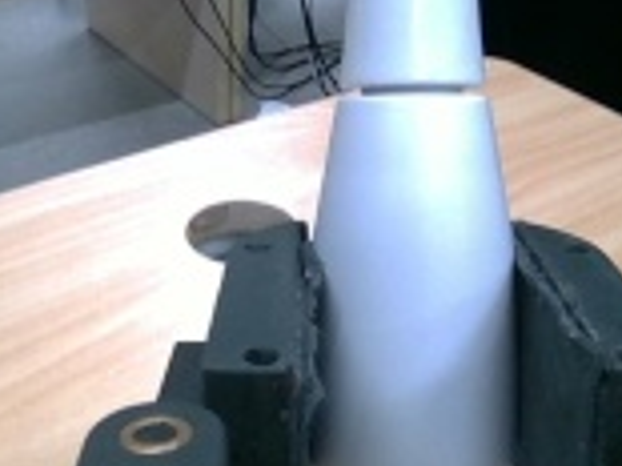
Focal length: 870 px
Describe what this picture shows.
Two dark gripper jaws are on either side of a smooth, pale, tapered object above a light wood-look table with a round hole in it, and black cables hang in the background.
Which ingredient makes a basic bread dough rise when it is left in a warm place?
Yeast
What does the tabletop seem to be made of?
It looks like light-coloured wood or a wood-effect laminate.
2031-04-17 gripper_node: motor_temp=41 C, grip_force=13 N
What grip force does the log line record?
The log line records a grip force of 13 N.
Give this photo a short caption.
Gripper holding a pale tapered object
depth of the point seen at column 411, row 230
Use metres.
0.091 m
Which of the two, the surface at column 170, row 46 or the surface at column 66, row 391, is further from the camera?
The surface at column 170, row 46
The surface at column 331, row 315 vs the surface at column 130, row 291: is the first one farther from the camera?
No
Of the surface at column 98, row 399 and the surface at column 411, row 142, which is a longer way from the camera?
The surface at column 98, row 399
